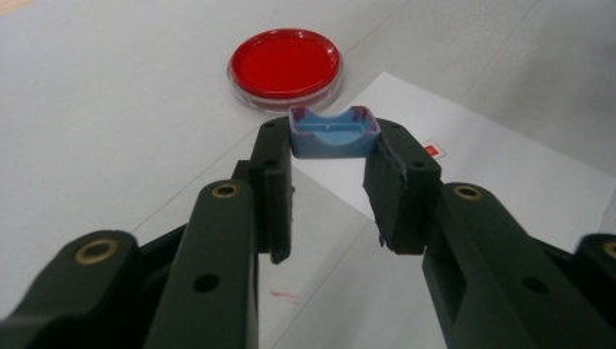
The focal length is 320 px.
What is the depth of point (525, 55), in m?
0.238
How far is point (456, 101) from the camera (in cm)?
21.0
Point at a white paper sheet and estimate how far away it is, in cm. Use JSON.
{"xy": [509, 181], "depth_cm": 17.3}
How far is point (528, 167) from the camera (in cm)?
17.7
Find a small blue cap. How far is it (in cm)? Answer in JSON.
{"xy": [334, 133], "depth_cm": 8.2}
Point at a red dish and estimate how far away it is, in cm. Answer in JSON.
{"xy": [285, 64], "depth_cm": 21.8}
